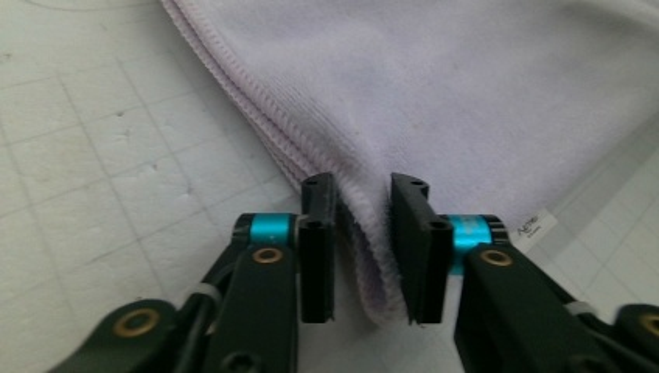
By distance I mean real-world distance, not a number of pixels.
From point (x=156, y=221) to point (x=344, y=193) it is 5.7 centimeters.
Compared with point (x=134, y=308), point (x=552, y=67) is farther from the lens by 13.4 centimeters.
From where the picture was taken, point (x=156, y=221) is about 10.0 centimeters away.
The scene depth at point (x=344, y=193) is 9.6 centimeters.
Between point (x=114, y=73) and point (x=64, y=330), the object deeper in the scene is point (x=114, y=73).
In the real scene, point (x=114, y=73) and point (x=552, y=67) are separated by 22.2 centimeters, point to point.
